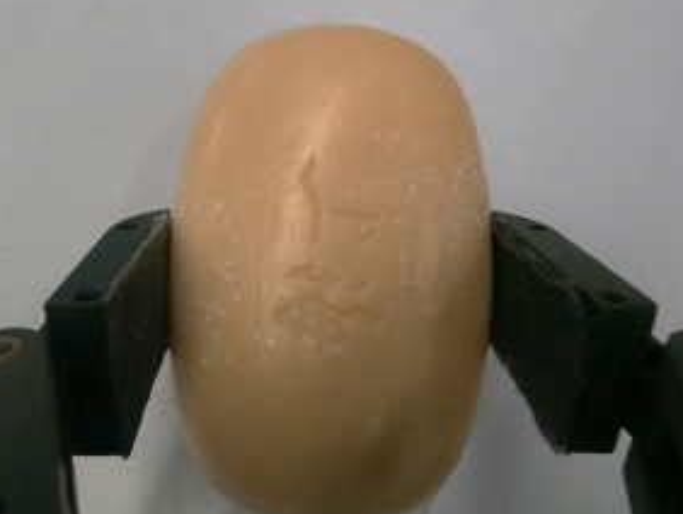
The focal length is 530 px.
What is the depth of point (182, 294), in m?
0.093
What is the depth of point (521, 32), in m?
0.132
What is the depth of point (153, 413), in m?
0.121
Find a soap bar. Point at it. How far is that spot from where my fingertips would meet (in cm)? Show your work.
Where the fingertips would meet: pixel (316, 239), depth ≈ 10.8 cm
Soap bar: pixel (330, 282), depth ≈ 8.3 cm
Ahead = object depth − fingertip depth = 8.3 − 10.8 = -2.5 cm
Right of the fingertips ≈ 0.1 cm
Down from the fingertips ≈ 0.8 cm
Straight-line distance = √(ahead² + right² + down²) = √((-2.5)² + 0.1² + 0.8²) = 2.6 cm
